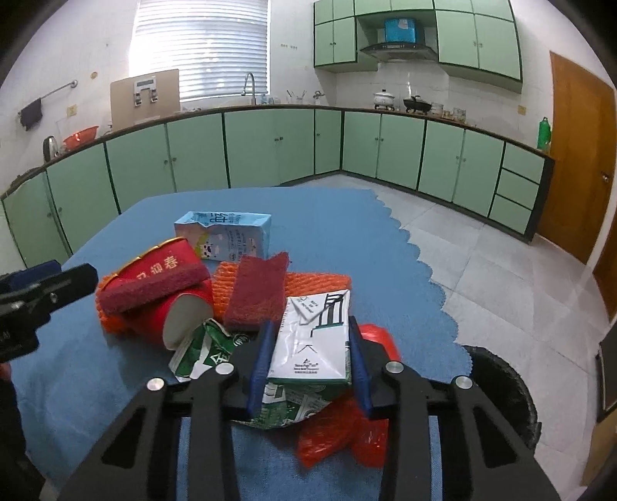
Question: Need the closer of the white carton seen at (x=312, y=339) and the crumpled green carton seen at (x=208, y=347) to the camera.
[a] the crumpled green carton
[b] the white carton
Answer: b

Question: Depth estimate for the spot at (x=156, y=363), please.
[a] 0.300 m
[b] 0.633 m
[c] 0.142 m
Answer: c

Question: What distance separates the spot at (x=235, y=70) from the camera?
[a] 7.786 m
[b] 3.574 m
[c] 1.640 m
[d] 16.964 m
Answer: c

